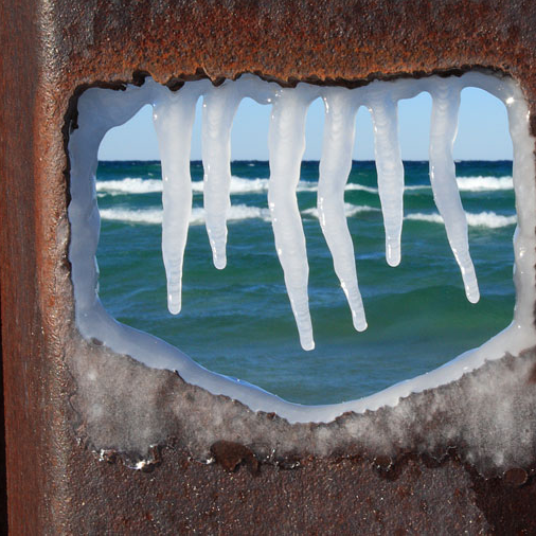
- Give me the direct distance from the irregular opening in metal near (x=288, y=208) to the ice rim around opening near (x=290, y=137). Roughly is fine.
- Looks like 36 millimetres.
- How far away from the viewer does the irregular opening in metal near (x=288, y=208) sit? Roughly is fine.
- About 499 millimetres from the camera.
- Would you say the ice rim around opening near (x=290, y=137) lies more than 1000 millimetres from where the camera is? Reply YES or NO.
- NO.
